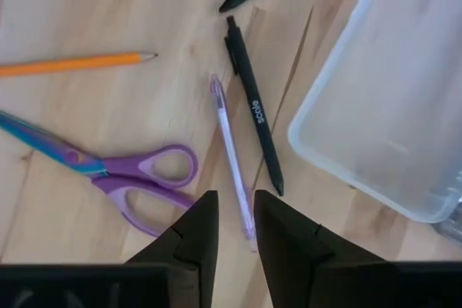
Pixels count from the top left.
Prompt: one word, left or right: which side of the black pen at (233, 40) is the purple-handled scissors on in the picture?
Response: left

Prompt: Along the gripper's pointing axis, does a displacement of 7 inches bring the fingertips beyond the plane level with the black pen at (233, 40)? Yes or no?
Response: yes

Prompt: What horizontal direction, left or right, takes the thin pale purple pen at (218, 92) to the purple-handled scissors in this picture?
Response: left

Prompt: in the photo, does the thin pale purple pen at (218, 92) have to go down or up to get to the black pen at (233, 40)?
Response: up

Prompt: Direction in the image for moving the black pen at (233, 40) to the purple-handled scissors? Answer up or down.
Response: down

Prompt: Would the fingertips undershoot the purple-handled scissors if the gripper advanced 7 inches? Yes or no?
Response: no

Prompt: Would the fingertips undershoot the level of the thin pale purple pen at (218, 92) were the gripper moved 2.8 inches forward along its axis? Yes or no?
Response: yes

